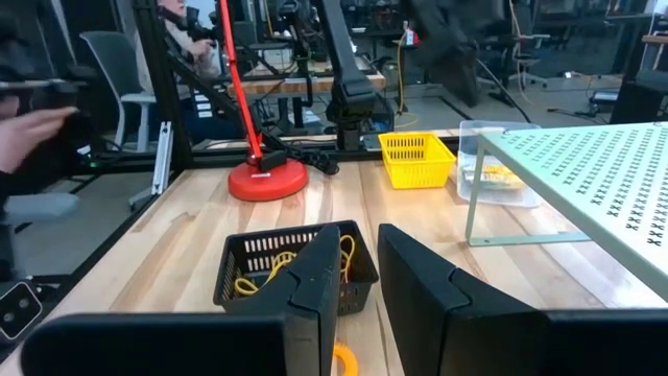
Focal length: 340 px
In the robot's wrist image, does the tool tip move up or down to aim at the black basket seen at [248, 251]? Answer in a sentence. Per the wrist feed, pointing the jaws at the black basket needs a move down.
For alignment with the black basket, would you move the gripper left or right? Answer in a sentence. Aligning the TCP with the black basket requires a shift to the left.
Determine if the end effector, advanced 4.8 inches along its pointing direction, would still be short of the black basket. Yes.
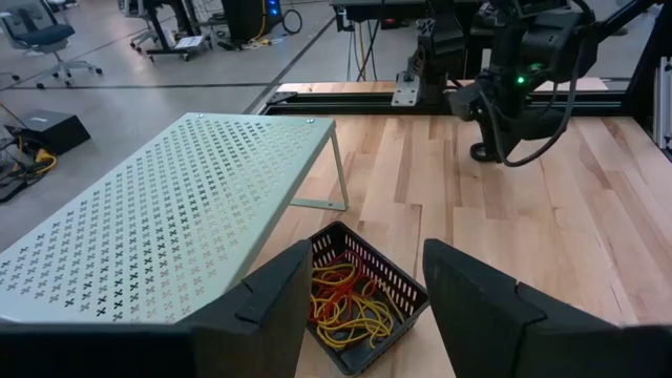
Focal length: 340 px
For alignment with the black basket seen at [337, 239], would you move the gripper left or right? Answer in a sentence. Aligning the TCP with the black basket requires a shift to the left.
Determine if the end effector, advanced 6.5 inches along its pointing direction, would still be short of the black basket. Yes.
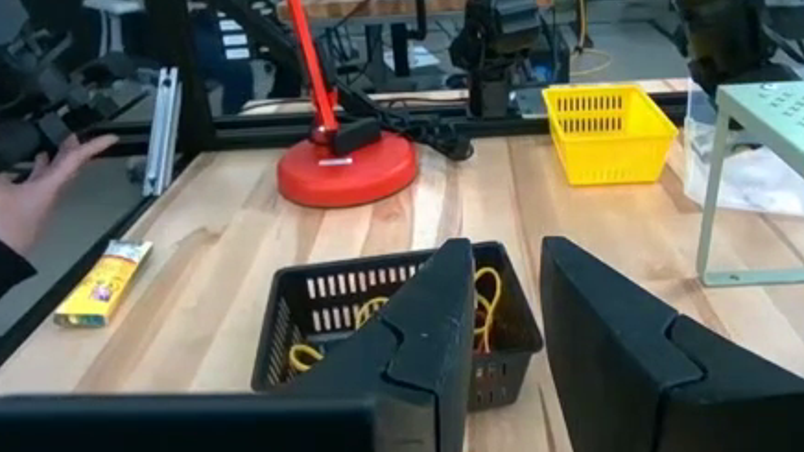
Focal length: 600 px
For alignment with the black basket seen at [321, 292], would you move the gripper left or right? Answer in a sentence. Aligning the TCP with the black basket requires a shift to the left.
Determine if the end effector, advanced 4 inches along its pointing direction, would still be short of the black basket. Yes.
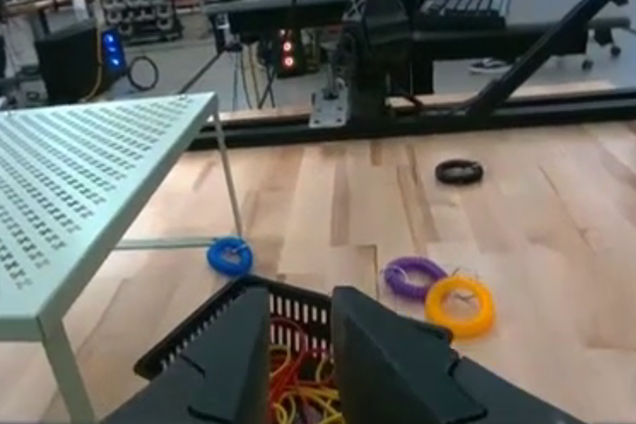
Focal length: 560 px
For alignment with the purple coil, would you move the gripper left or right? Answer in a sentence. Aligning the TCP with the purple coil requires a shift to the right.
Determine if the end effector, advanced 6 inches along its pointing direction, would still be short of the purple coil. Yes.
